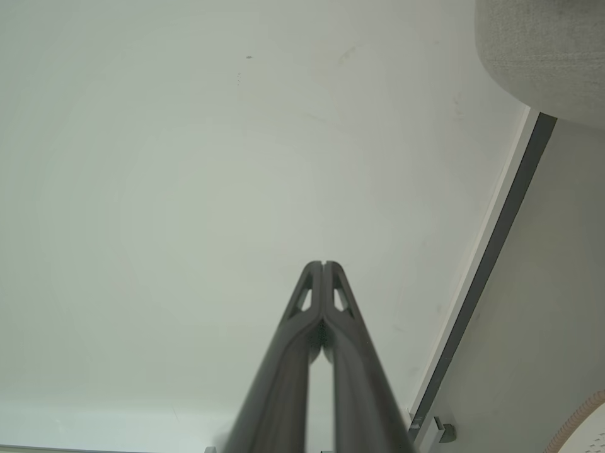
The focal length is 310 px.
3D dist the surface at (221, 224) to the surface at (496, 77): 544 millimetres.
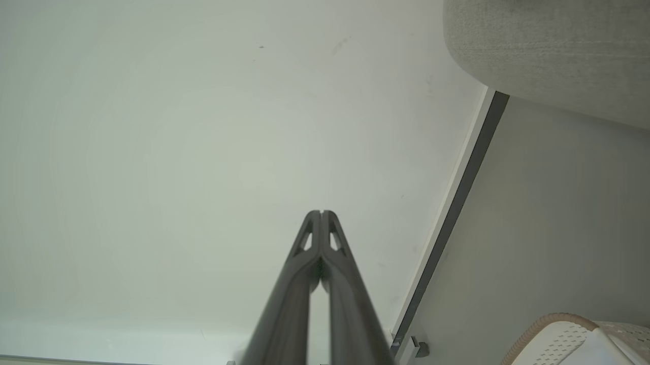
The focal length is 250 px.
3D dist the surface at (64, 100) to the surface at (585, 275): 1094 millimetres.
